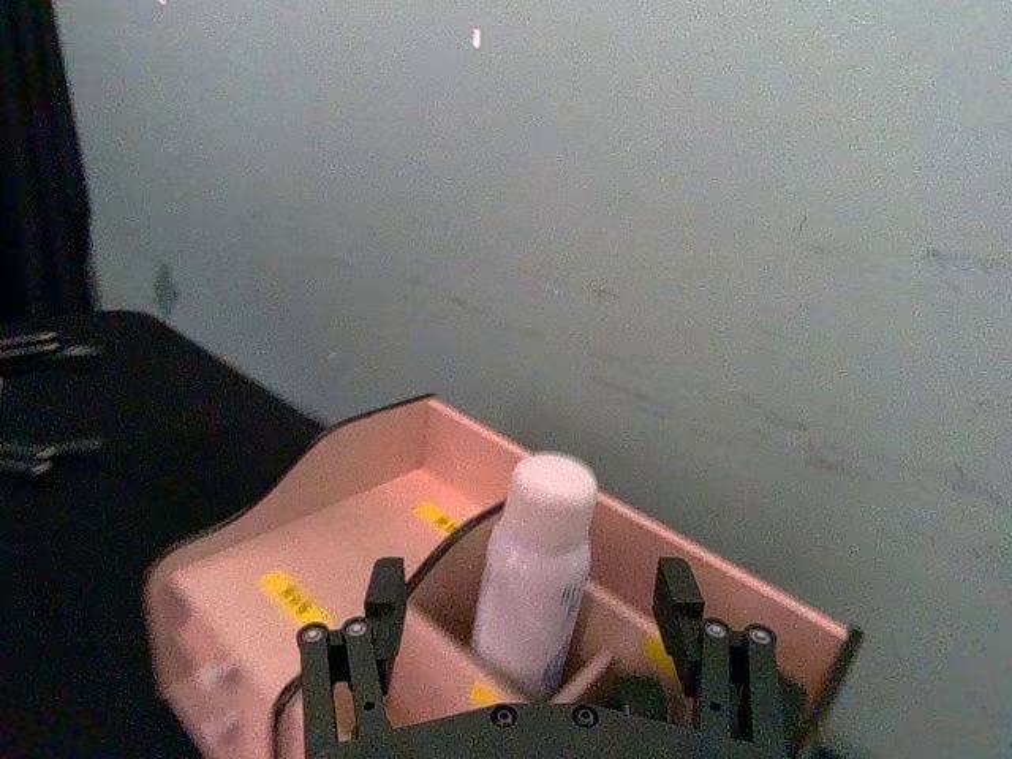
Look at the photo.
the facial cleanser width (millimeters):
43
the facial cleanser maximum length (millimeters):
101
the facial cleanser vs the box nearer:
facial cleanser
